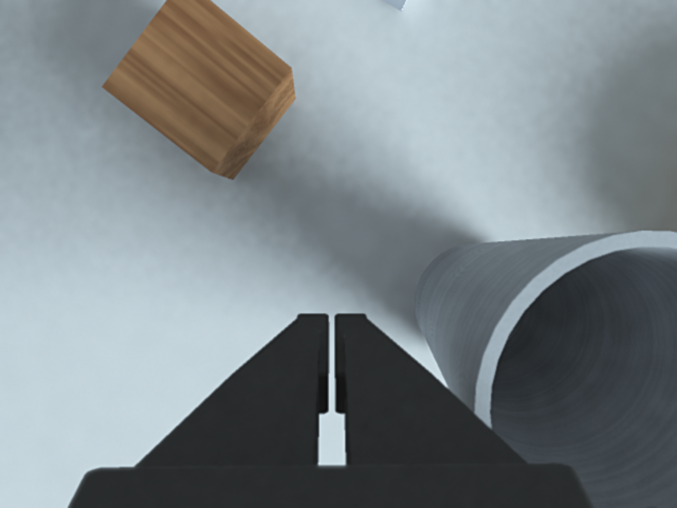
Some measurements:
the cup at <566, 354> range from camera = 15.2 centimeters
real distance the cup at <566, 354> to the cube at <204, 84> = 14.2 centimeters
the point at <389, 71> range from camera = 17.0 centimeters
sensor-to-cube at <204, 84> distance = 13.0 centimeters
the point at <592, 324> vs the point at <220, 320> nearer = the point at <592, 324>
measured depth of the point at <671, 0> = 17.4 centimeters
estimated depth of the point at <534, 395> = 14.7 centimeters
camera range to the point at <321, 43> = 16.8 centimeters
